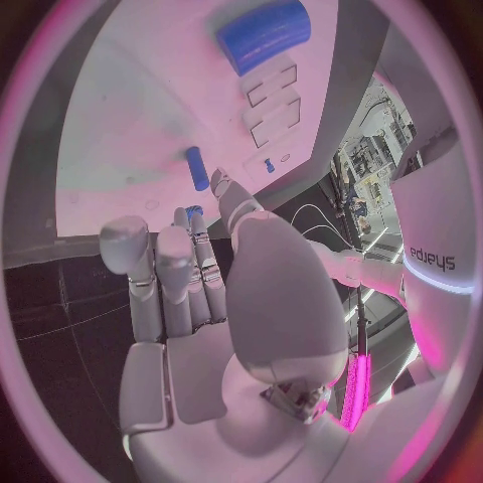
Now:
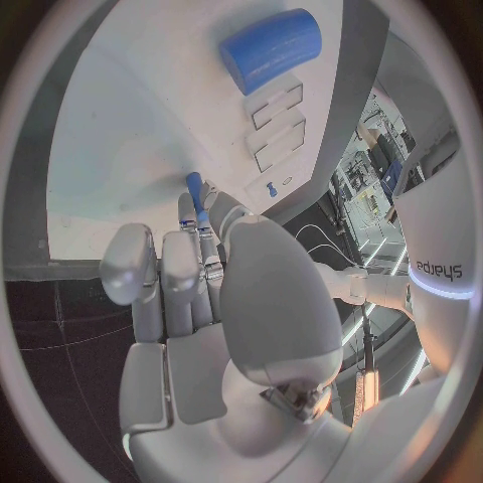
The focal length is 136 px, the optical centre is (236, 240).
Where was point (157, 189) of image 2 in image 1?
[160, 163]
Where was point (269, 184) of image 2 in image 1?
[266, 160]
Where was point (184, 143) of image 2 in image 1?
[185, 120]
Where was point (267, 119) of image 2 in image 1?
[262, 97]
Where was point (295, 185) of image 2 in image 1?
[294, 163]
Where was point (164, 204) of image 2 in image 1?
[167, 177]
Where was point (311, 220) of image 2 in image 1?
[310, 200]
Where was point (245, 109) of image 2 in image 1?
[240, 88]
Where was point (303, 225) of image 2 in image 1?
[302, 205]
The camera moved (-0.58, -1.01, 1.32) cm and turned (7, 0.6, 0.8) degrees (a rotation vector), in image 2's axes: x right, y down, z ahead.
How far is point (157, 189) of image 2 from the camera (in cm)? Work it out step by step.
In image 1: (160, 163)
Lens distortion: too large to triangulate
Depth by eye ≈ 13.2 cm
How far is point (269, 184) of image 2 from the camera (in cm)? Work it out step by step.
In image 1: (266, 160)
Lens distortion: too large to triangulate
Depth by eye ≈ 22.8 cm
